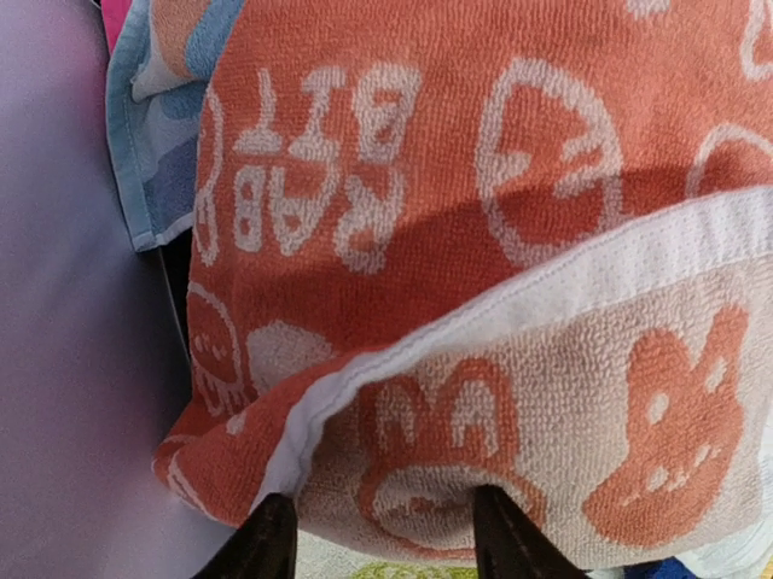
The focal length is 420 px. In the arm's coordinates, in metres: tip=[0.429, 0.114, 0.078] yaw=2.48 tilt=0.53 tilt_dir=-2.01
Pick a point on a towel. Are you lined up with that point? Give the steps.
Towel: at (481, 265)
Going straight down, the gripper lands at: (386, 508)
Gap right in the picture ≈ 0.023 m
Gap up in the picture ≈ 0.058 m
Picture right, in the arm's axes = (cos(yaw), sin(yaw)) = (cos(2.48), sin(2.48)) = (-0.789, 0.614)
Picture up, in the arm's axes = (-sin(yaw), cos(yaw)) = (-0.614, -0.789)
Move = gap right × picture right + gap up × picture up = 0.023 × (-0.789, 0.614) + 0.058 × (-0.614, -0.789) = (-0.054, -0.032) m
Goal = tip + move = (0.429, 0.114) + (-0.054, -0.032) = (0.375, 0.082) m
Distance to move = √((-0.054)² + (-0.032)²) = 0.063 m
Lined up (within 0.02 m)? 0.063 ≥ 0.02, so no
